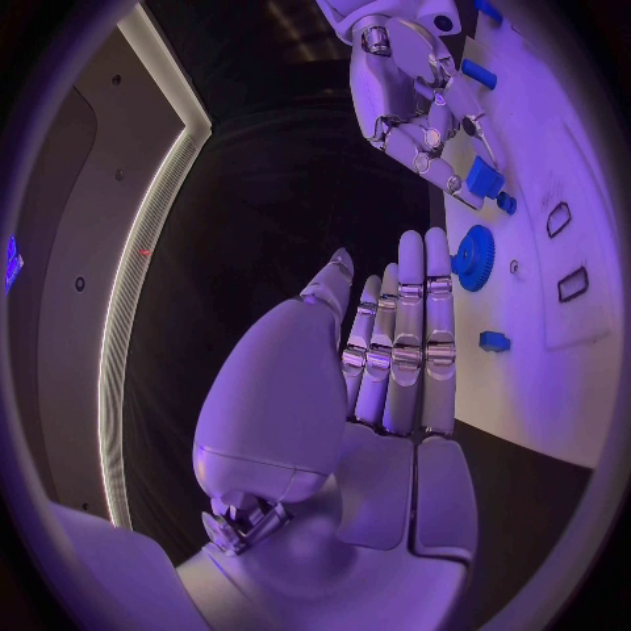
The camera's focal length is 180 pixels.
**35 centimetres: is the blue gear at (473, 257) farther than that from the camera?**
no

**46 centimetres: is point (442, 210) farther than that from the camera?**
no

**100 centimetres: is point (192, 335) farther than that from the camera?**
no

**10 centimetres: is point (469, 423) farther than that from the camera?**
yes

